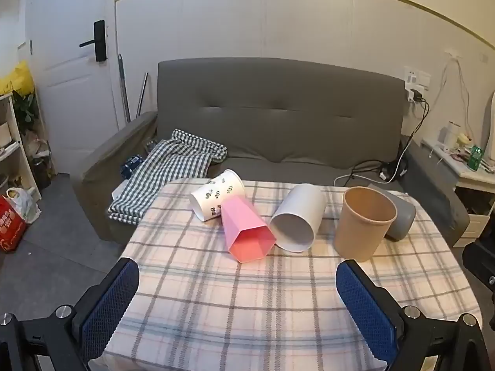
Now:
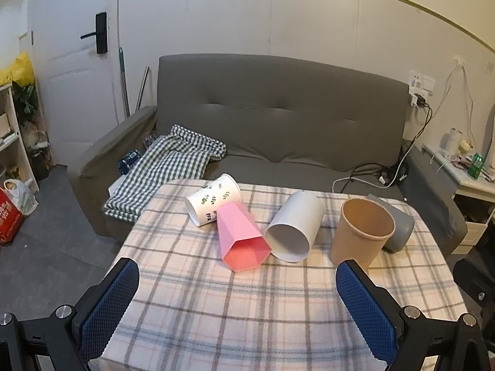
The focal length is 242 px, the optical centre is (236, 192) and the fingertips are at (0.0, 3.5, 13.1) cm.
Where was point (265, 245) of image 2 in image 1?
[270, 235]
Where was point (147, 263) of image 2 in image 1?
[152, 258]
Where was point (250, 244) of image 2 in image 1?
[255, 235]
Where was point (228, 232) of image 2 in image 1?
[233, 224]
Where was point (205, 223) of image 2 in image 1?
[209, 218]
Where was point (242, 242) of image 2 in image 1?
[248, 233]
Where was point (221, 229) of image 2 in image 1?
[225, 223]
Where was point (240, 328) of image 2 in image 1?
[248, 318]
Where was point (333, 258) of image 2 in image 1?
[337, 248]
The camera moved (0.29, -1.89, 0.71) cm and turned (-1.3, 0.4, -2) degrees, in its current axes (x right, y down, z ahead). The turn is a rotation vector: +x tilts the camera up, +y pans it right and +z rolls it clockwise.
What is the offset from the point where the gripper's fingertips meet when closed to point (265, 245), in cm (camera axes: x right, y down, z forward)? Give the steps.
Same point in image 1: (270, 235)
Lens distortion: small
Corrected for the turn = (270, 235) rotated by (1.3, -0.4, 2) degrees = (267, 230)
Shift in y = 230 − 245 = -15 px
Pixels from centre = 230 − 192 = 38 px
Depth = (focal length × move down − pixels from centre × move ahead) ÷ shift = (242 × (-1.89) − 38 × 0.71) ÷ (-15) = (-457.38 − 26.98) ÷ (-15) = -484.36 ÷ (-15) = 32.3 cm
Right of the camera ≈ 4.0 cm
Down from the camera ≈ 7.2 cm
From the fingertips = (right, down, depth) − fingertips = (4.0, 7.2, 32.3) − (0.0, 3.5, 13.1) = (4.0, 3.7, 19.2) cm
Is that point where the fingertips would close? no
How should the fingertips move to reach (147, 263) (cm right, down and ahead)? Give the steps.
Same point in image 1: (152, 258)
Lens distortion: too large to triangulate
Depth ≈ 32.7 cm
Right of the camera ≈ -13.2 cm
Down from the camera ≈ 10.4 cm
From the fingertips = (right, down, depth) − fingertips = (-13.2, 10.4, 32.7) − (0.0, 3.5, 13.1) = (-13.2, 6.9, 19.6) cm
Is that point where the fingertips would close? no
